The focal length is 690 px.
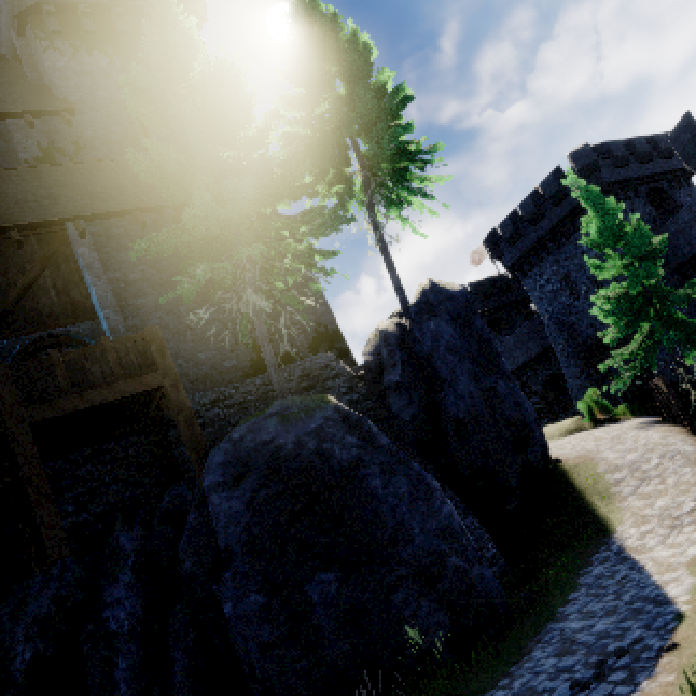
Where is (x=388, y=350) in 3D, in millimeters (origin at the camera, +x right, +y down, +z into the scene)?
(1234, 36, 19707)

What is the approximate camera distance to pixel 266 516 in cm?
1449

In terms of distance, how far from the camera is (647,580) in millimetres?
12189

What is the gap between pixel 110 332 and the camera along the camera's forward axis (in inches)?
743

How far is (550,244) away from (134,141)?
94.5ft

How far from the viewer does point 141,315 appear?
19802mm

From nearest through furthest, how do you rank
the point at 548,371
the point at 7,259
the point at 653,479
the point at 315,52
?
the point at 653,479 → the point at 7,259 → the point at 315,52 → the point at 548,371

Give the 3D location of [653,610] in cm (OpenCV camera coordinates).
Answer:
(477, 408, 1043)

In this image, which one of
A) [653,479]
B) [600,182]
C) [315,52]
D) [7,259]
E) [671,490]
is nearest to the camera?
[671,490]

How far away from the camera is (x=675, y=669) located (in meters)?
8.02

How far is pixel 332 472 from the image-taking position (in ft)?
47.3

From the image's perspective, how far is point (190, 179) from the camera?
17812 mm

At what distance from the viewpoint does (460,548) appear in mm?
14925

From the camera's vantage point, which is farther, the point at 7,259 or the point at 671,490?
the point at 7,259

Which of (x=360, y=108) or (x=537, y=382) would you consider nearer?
(x=360, y=108)

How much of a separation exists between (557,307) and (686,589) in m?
37.2

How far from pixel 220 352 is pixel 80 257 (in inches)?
174

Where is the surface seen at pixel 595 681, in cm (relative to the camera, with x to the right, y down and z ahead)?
(329, 439, 900)

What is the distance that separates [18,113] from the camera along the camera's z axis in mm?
23740

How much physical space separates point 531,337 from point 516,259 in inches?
319

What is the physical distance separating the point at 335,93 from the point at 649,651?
18797 millimetres

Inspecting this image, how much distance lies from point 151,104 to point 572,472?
16243mm

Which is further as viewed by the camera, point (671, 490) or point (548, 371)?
point (548, 371)
